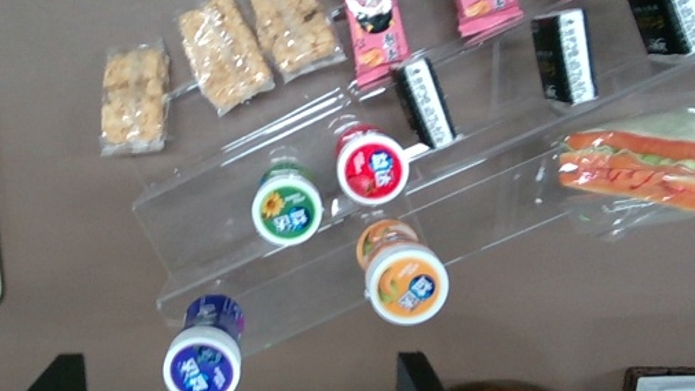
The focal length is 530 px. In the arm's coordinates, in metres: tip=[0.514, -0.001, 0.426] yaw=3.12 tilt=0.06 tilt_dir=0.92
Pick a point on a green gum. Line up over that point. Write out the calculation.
Green gum: at (288, 208)
Going straight down, the gripper lands at: (280, 184)
Error right in the picture ≈ 0.006 m
Error up in the picture ≈ -0.019 m
Picture right, in the arm's axes = (cos(yaw), sin(yaw)) = (cos(3.12), sin(3.12)) = (-1.000, 0.022)
Picture up, in the arm's axes = (-sin(yaw), cos(yaw)) = (-0.022, -1.000)
Move = error right × picture right + error up × picture up = 0.006 × (-1.000, 0.022) + (-0.019) × (-0.022, -1.000) = (-0.006, 0.019) m
Target = tip + move = (0.514, -0.001) + (-0.006, 0.019) = (0.508, 0.018) m
Distance to move = √((-0.006)² + 0.019²) = 0.01992 m
Lined up to begin with (within 0.02 m)? 0.01992 < 0.02, so yes
